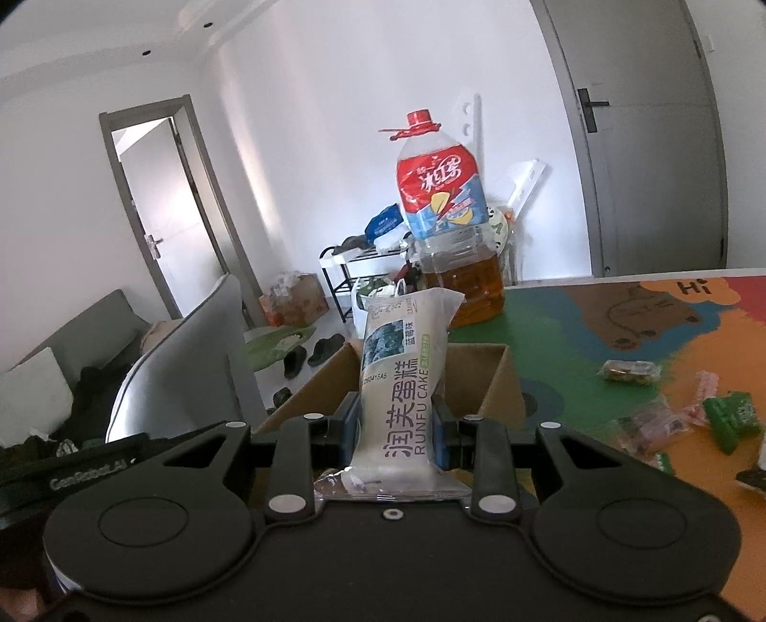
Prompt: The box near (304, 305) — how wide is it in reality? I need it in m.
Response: around 0.38 m

